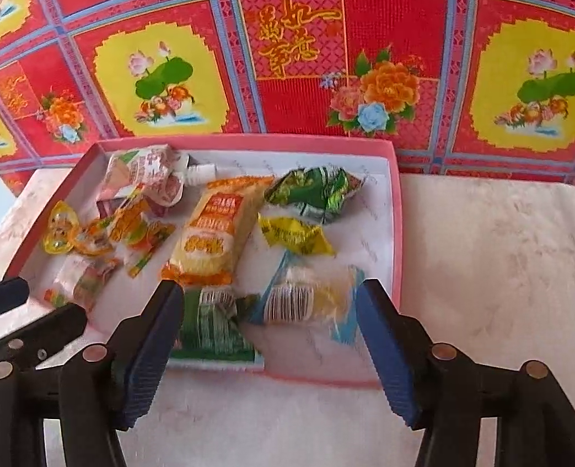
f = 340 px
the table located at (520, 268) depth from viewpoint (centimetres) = 18.7
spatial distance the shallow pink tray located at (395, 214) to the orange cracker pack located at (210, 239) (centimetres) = 11.6
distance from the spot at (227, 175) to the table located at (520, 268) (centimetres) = 23.6
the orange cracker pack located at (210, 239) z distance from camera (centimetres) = 20.9
